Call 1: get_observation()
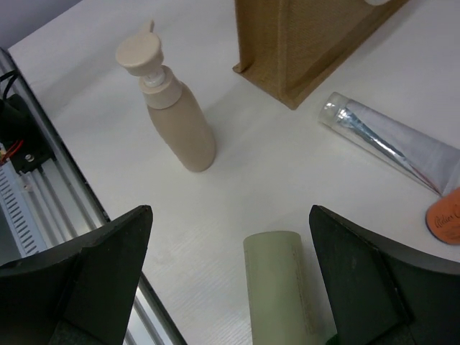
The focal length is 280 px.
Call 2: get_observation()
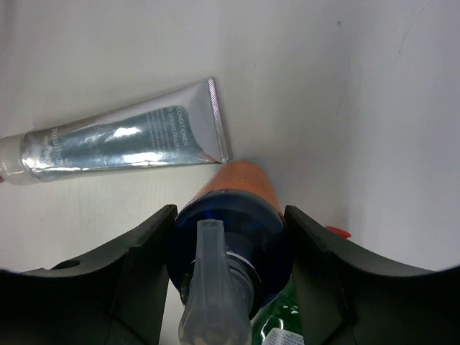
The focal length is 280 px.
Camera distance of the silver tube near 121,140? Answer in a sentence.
The silver tube near 121,140 has a depth from the camera of 9.6 inches.
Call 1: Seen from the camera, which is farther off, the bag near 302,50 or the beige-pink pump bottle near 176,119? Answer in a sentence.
Comparing the beige-pink pump bottle near 176,119 and the bag near 302,50, the more distant object is the bag.
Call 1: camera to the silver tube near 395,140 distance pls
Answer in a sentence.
The depth of the silver tube near 395,140 is 14.9 inches.
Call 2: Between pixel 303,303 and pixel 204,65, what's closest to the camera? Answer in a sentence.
Between pixel 204,65 and pixel 303,303, the nearer to the camera turns out to be pixel 303,303.
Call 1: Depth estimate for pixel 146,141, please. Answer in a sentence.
The distance from the camera to pixel 146,141 is 19.1 inches.
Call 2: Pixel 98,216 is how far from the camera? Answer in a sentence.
In camera coordinates, pixel 98,216 has a depth of 11.1 inches.
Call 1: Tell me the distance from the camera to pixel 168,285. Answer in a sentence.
The photo places pixel 168,285 at a depth of 15.0 inches.
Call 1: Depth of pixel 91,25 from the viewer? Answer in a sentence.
Pixel 91,25 has a depth from the camera of 25.5 inches.
